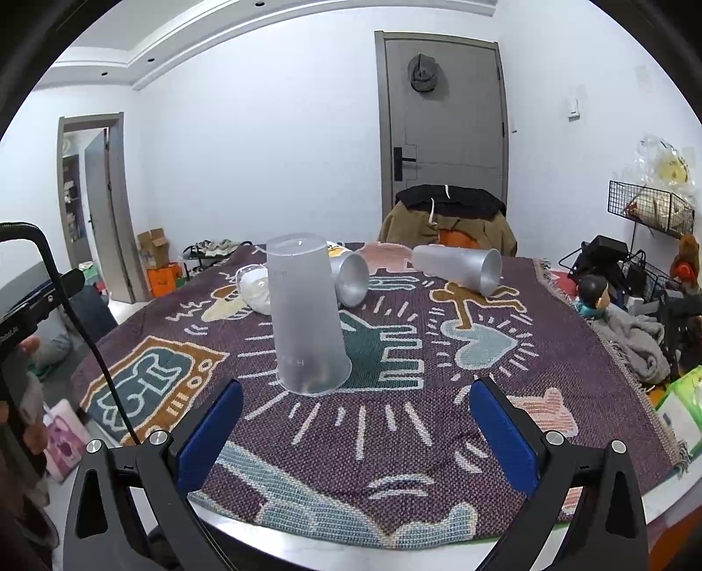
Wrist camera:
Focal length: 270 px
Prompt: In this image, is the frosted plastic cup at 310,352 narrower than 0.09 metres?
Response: Yes

